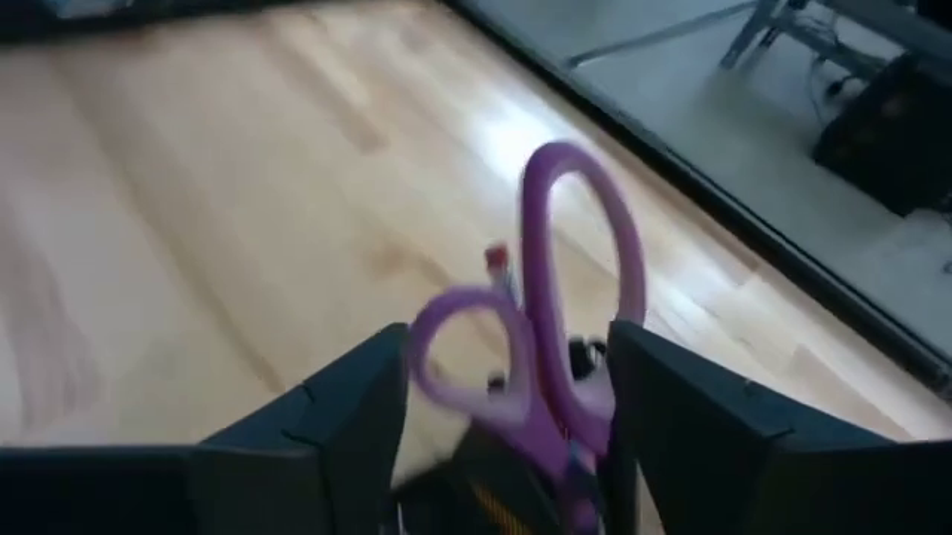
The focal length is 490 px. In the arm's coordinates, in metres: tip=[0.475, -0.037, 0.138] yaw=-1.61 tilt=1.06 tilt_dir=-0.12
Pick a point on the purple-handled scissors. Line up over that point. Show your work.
Purple-handled scissors: at (546, 403)
Where the gripper would land: (494, 411)
Gap right in the image ≈ 0.017 m
Gap up in the image ≈ 0.006 m
Image right, in the arm's axes = (cos(yaw), sin(yaw)) = (cos(-1.61), sin(-1.61)) = (-0.039, -0.999)
Image up, in the arm's axes = (-sin(yaw), cos(yaw)) = (0.999, -0.039)
Move = gap right × image right + gap up × image up = 0.017 × (-0.039, -0.999) + 0.006 × (0.999, -0.039) = (0.005, -0.017) m
New position = tip + move = (0.475, -0.037) + (0.005, -0.017) = (0.480, -0.054) m
Distance to move = √(0.005² + (-0.017)²) = 0.018 m
Lined up before the move (within 0.02 m)? 0.018 < 0.02, so yes
